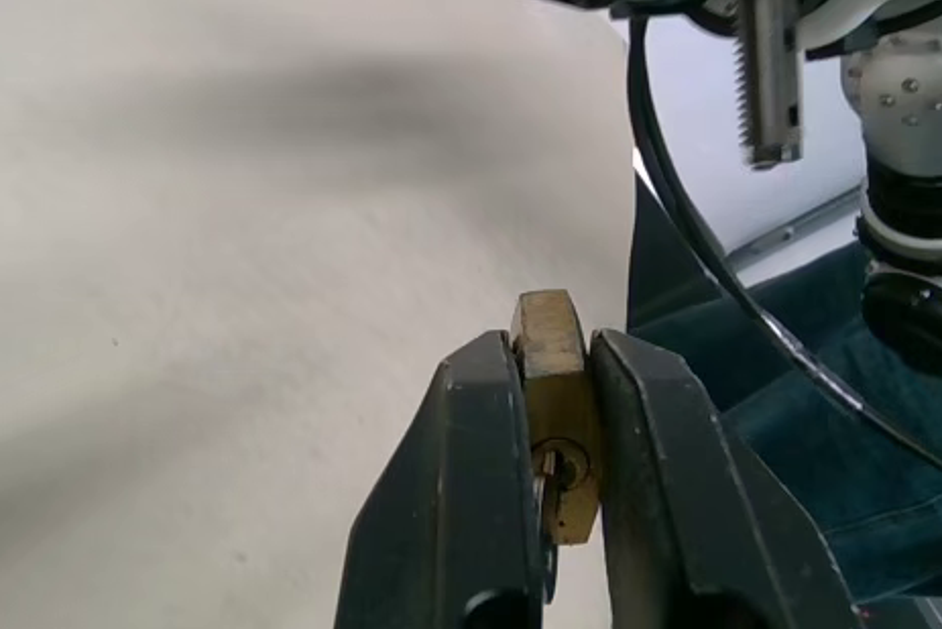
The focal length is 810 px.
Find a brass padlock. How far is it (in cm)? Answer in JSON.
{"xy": [554, 428], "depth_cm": 9.2}
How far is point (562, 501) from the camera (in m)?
0.093
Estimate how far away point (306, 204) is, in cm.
25.3
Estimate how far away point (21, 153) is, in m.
0.188
